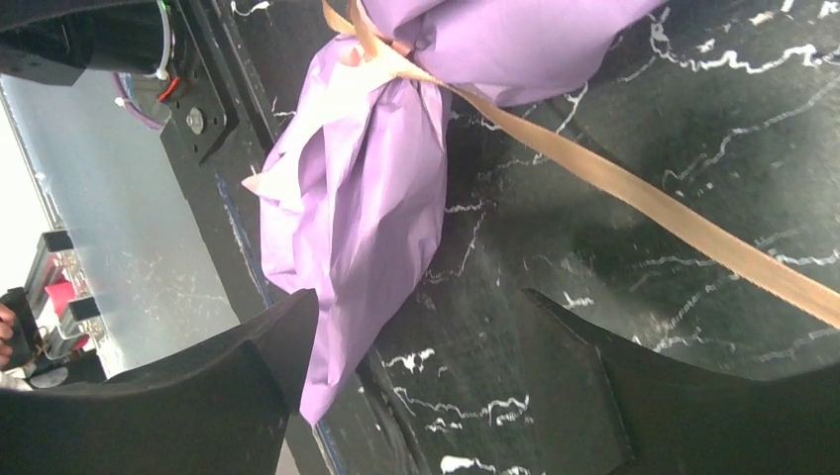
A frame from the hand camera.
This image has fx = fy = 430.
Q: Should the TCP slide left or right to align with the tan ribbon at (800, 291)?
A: right
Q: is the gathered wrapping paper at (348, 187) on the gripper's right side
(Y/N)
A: N
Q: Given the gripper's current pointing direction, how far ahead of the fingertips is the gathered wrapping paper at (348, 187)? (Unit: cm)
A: roughly 3.4 cm
